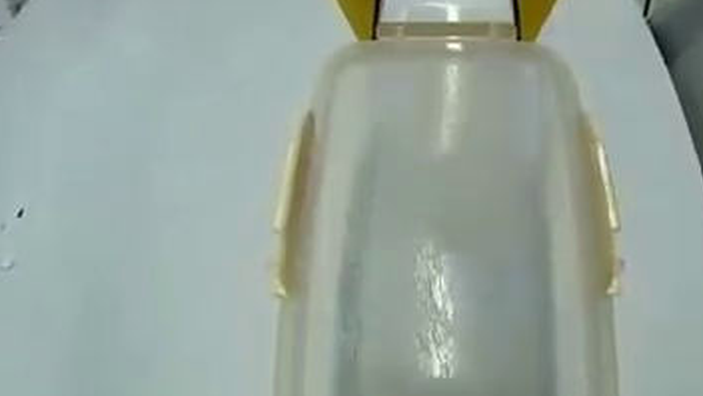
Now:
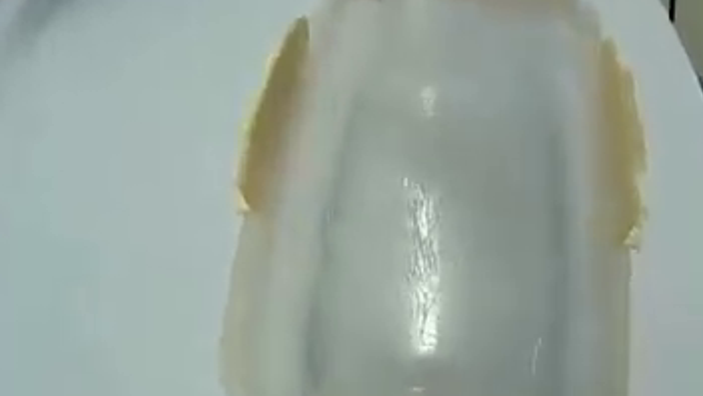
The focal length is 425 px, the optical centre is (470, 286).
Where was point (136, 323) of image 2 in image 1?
[251, 124]
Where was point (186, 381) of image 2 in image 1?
[288, 151]
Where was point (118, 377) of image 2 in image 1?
[226, 158]
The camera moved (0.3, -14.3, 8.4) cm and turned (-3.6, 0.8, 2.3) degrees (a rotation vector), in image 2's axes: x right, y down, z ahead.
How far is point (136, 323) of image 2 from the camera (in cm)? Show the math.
In image 1: (251, 124)
Lens distortion: too large to triangulate
Depth by eye ≈ 16.3 cm
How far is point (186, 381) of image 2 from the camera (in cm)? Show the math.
In image 1: (288, 151)
Lens distortion: too large to triangulate
Depth by eye ≈ 16.0 cm
